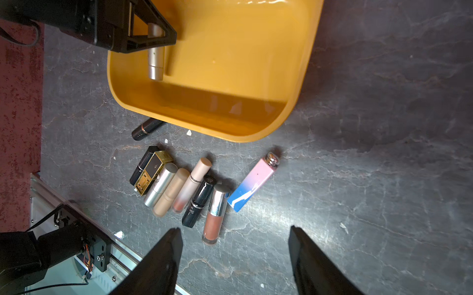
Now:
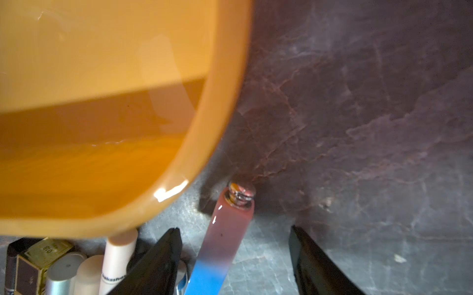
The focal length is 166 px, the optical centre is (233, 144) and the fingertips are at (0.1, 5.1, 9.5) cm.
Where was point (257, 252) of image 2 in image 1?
[268, 197]
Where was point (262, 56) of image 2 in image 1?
[304, 101]
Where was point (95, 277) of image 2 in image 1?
[185, 177]
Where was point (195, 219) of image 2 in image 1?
[243, 168]
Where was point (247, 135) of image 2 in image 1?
[284, 135]
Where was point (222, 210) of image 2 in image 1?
[262, 163]
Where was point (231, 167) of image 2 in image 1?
[271, 148]
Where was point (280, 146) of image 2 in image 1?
[299, 146]
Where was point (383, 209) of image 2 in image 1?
[341, 196]
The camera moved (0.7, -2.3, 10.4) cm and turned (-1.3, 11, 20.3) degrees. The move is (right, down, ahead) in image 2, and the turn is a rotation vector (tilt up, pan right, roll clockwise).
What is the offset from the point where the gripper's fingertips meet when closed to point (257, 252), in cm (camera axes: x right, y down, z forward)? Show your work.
In image 1: (268, 197)
Lens distortion: small
Corrected for the turn = (268, 197) rotated by (1.3, -11, -20.3) degrees = (251, 182)
Disparity in y = 182 - 252 = -70 px
Pixels from centre = 182 - 144 = 38 px
Depth = (focal length · move down - pixels from centre · move ahead) / disparity = (166 · (-2.3) - 38 · 10.4) / (-70) = (-381.8 - 395.2) / (-70) = -777 / (-70) = 11.1 cm
Right of the camera ≈ 1.6 cm
Down from the camera ≈ 6.8 cm
From the fingertips = (right, down, depth) - fingertips = (1.6, 6.8, 11.1) - (0.1, 5.1, 9.5) = (1.5, 1.7, 1.6) cm
Between the fingers? no
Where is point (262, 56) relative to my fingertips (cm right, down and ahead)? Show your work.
In image 1: (304, 101)
Lens distortion: small
Corrected for the turn = (304, 101) rotated by (1.3, -11, -20.3) degrees = (251, 84)
Disparity in y = 84 - 56 = 28 px
Pixels from centre = 84 - 144 = -60 px
Depth = (focal length · move down - pixels from centre · move ahead) / disparity = (166 · (-2.3) - (-60) · 10.4) / 28 = (-381.8 - (-624)) / 28 = 242.2 / 28 = 8.7 cm
Right of the camera ≈ 1.5 cm
Down from the camera ≈ -4.3 cm
From the fingertips = (right, down, depth) - fingertips = (1.5, -4.3, 8.7) - (0.1, 5.1, 9.5) = (1.4, -9.4, -0.8) cm
Between the fingers? no
